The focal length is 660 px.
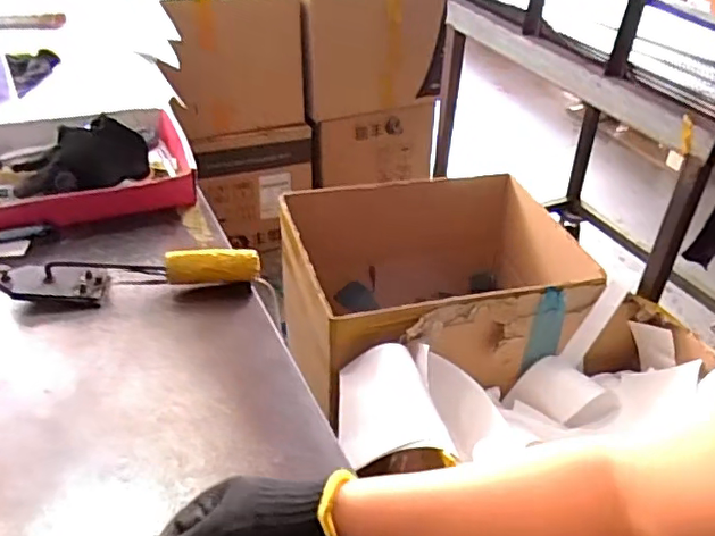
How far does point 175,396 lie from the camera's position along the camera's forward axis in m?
0.639

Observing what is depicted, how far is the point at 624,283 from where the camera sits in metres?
1.214

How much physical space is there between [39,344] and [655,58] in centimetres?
114.7

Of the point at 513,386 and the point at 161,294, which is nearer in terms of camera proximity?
the point at 161,294

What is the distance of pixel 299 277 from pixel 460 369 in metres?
0.381

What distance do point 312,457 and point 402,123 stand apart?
166.5 cm

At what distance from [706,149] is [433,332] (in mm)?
551

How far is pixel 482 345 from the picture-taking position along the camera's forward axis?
44.55 inches

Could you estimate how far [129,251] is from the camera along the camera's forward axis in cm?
84.5

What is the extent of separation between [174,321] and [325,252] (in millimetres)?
751

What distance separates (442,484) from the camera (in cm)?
39.1

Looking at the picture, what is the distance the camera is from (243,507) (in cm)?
41.0

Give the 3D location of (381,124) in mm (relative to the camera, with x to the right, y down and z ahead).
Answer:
(83, -449, 2090)

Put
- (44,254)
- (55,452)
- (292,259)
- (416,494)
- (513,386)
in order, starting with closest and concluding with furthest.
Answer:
(416,494), (55,452), (44,254), (513,386), (292,259)

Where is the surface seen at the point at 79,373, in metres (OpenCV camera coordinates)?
(-0.266, 0.103, 0.663)

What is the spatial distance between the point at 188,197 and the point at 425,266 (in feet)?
2.399

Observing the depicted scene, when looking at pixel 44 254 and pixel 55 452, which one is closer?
pixel 55 452

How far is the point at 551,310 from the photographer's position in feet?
3.808

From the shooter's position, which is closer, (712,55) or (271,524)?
(271,524)

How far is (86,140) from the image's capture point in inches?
35.48

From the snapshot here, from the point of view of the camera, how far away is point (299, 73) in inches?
78.22

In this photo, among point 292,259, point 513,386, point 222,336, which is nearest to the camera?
point 222,336

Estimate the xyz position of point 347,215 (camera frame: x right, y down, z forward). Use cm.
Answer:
(-1.7, -11.0, 141.4)
